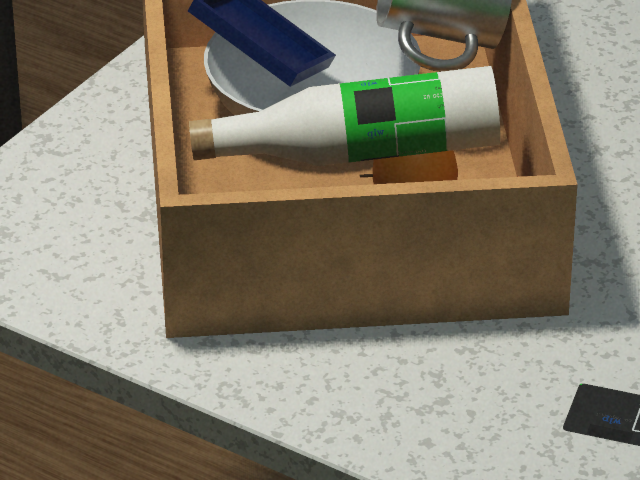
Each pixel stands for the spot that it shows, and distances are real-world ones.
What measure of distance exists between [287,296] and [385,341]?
0.080 metres

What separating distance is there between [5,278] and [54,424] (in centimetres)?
97.8

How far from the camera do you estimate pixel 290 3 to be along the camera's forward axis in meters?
2.330

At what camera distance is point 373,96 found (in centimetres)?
209.6

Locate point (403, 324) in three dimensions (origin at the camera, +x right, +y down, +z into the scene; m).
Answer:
(0.062, 0.063, 2.083)

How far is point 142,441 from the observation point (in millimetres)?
3066

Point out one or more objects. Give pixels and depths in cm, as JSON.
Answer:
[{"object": "bottle", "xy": [363, 120], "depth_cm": 209.1}]

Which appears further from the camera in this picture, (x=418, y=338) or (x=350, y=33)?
(x=350, y=33)

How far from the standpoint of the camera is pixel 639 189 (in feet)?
7.281

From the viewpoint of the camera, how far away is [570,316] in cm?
209.1

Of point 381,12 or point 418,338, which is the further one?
point 381,12

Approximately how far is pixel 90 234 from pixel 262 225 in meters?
0.207

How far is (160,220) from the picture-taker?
6.659ft

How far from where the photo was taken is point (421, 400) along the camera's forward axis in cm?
201.3

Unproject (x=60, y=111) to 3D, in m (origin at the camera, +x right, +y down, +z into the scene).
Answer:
(-0.213, -0.106, 2.307)

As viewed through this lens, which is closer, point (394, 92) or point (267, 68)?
point (394, 92)

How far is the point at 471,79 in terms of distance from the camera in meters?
2.100

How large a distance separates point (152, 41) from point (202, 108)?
0.477 feet
